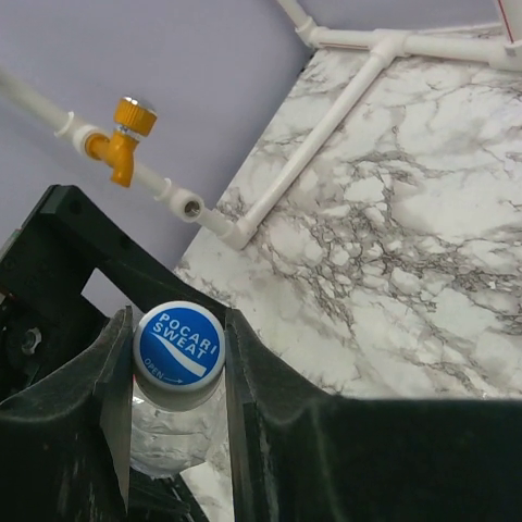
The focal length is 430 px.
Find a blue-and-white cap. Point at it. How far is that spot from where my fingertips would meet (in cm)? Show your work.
Where the fingertips would meet: at (186, 320), depth: about 14.9 cm
Blue-and-white cap: at (179, 336), depth: about 12.1 cm
Forward = object depth - fingertip depth = 12.1 - 14.9 = -2.8 cm
Right of the fingertips: about -0.1 cm
Down from the fingertips: about 0.1 cm
Distance = sqrt(forward^2 + right^2 + down^2) = sqrt((-2.8)^2 + (-0.1)^2 + 0.1^2) = 2.8 cm
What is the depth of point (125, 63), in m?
0.641
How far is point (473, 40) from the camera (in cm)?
51.5
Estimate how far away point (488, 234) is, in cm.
43.2
